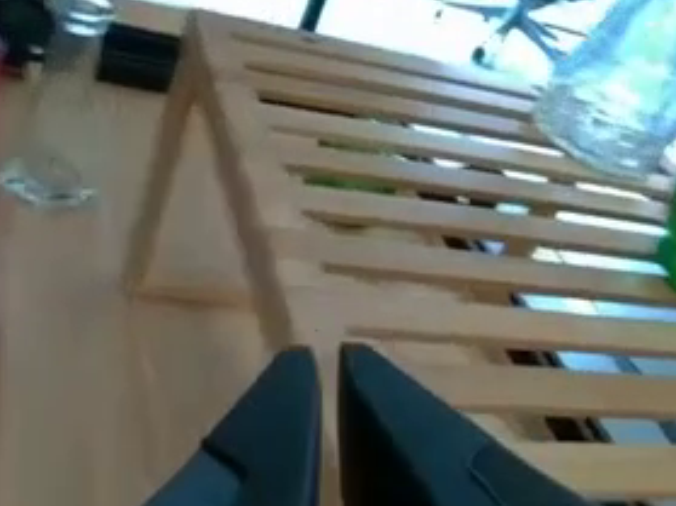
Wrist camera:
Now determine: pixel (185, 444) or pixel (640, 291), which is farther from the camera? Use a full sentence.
Comparing how far pixel (185, 444) and pixel (640, 291) are from the camera, the farther is pixel (185, 444).
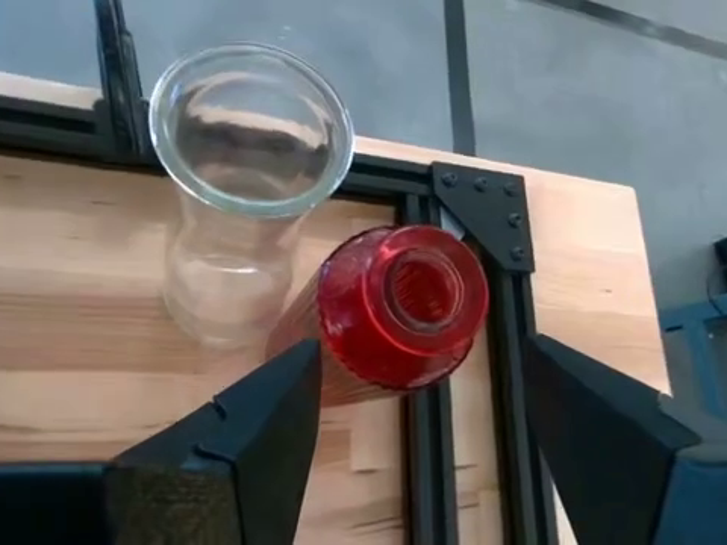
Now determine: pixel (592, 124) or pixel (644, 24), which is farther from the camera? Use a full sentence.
Comparing how far pixel (592, 124) and pixel (644, 24) are from the camera, the farther is pixel (644, 24).
